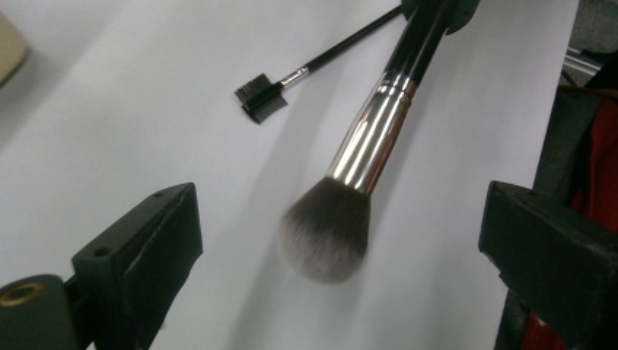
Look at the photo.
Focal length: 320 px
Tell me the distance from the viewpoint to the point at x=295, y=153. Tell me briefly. I'd say 0.189 m.
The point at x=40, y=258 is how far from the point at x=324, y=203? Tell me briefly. Estimated: 0.151 m.
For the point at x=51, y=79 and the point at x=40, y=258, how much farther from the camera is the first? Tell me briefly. Around 0.034 m deeper.
